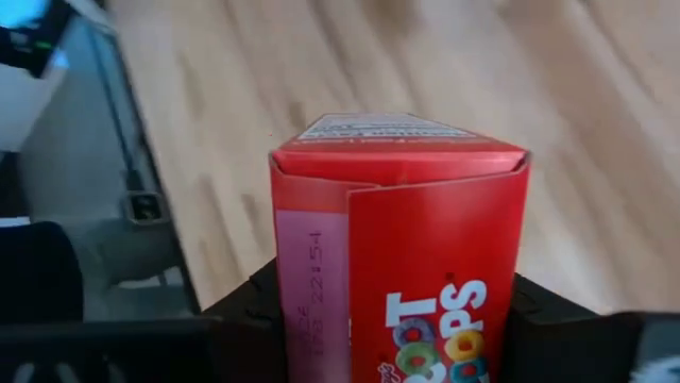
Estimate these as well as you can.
**Question:** Distance, the point at [204, 216] to the point at [240, 51], in metres? Reply in plain English.
**Answer:** In the real scene, the point at [204, 216] and the point at [240, 51] are separated by 0.209 meters, point to point.

**Question:** Could you tell me how far apart the point at [20, 119] and the point at [293, 50] really are, in metres? Reply in plain English.
**Answer:** The segment joining the point at [20, 119] and the point at [293, 50] has a length of 3.461 meters.

**Question:** Does the gap between the lens and the point at [625, 169] exceed 0.13 meters? Reply YES or NO.
**Answer:** YES

**Question:** how far the point at [625, 169] from the point at [87, 129]
[metres] Reply in plain English.
**Answer:** Measured point to point, the point at [625, 169] and the point at [87, 129] are 2.865 meters apart.

